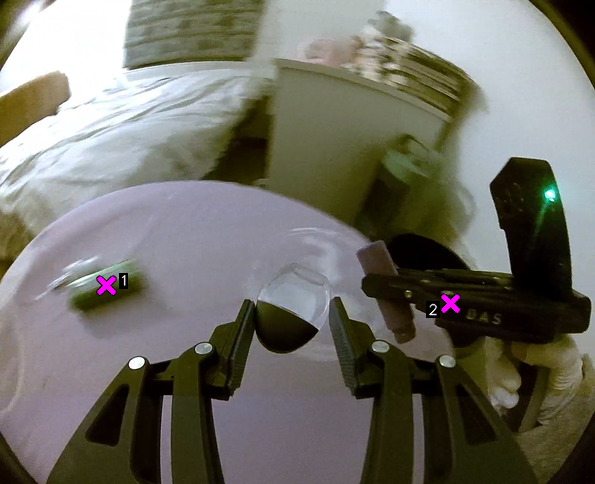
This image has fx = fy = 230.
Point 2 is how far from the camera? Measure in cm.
about 9.2 cm

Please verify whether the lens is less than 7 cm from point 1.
no

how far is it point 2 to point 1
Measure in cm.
about 25.2 cm

